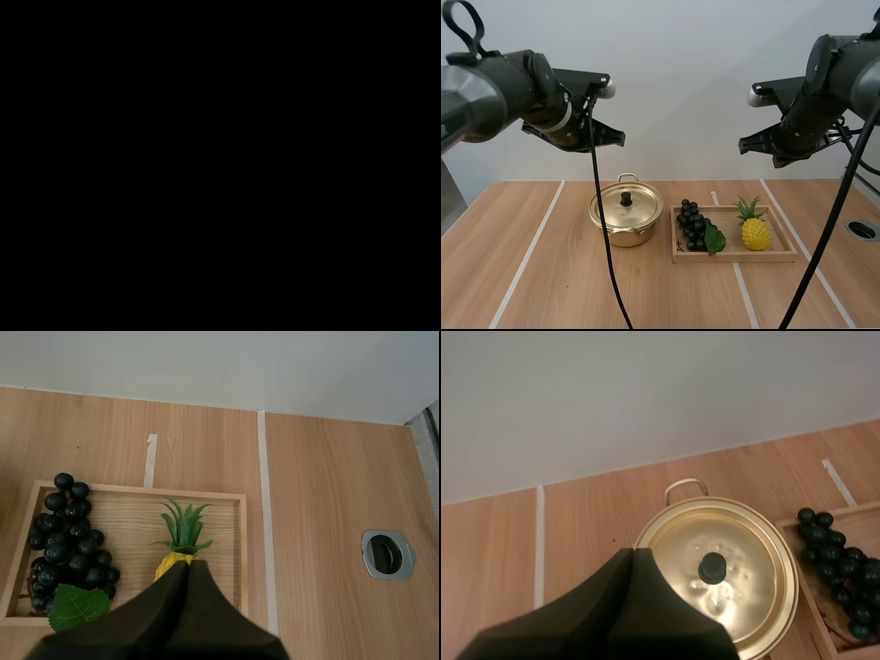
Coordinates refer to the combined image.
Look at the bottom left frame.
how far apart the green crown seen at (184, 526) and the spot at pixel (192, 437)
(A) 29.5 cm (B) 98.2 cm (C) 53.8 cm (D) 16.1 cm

D

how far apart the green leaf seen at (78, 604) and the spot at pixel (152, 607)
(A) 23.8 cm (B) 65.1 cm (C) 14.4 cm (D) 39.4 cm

A

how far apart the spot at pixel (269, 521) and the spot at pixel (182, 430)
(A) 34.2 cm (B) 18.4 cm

B

